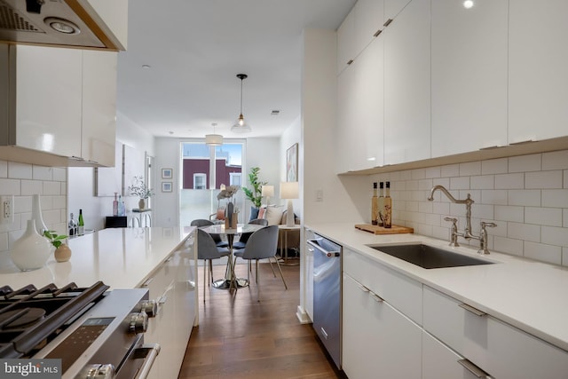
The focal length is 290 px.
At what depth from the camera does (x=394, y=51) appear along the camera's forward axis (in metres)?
1.77

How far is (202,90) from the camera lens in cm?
432

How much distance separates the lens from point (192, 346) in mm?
2203

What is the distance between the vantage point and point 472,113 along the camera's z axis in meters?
1.20

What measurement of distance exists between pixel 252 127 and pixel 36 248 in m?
5.79

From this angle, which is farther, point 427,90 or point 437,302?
point 427,90

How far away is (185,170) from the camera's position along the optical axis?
8156mm

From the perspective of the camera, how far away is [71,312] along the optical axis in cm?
64

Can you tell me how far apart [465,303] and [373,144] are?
1.35 metres

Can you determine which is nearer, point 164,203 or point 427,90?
point 427,90

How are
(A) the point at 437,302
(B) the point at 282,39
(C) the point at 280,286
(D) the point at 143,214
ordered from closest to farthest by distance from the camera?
(A) the point at 437,302 → (B) the point at 282,39 → (C) the point at 280,286 → (D) the point at 143,214

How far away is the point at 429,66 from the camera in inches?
57.1

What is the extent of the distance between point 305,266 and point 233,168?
6.03m

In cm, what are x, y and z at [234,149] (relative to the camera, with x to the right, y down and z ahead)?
(-141, -114, 820)

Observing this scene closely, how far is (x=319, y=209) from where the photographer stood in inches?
103

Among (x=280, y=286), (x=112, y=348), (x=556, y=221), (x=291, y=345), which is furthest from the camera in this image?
(x=280, y=286)

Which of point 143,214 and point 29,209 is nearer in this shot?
point 29,209

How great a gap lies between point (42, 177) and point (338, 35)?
254 centimetres

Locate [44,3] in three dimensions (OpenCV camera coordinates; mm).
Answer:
(-632, -493, 757)

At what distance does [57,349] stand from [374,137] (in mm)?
1935

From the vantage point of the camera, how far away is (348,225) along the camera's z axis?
101 inches

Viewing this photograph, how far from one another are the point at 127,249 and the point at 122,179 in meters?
4.70

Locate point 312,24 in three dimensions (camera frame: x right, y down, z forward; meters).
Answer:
(0.26, -1.49, 2.59)
